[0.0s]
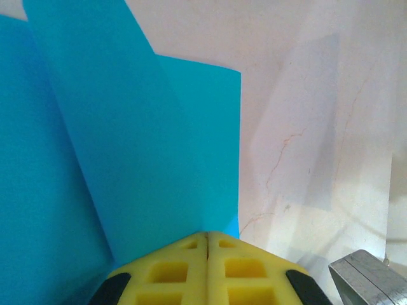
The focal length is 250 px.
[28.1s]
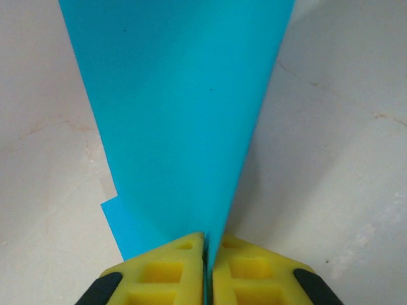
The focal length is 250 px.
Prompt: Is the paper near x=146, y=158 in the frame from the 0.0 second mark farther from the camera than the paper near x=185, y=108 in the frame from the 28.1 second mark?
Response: no

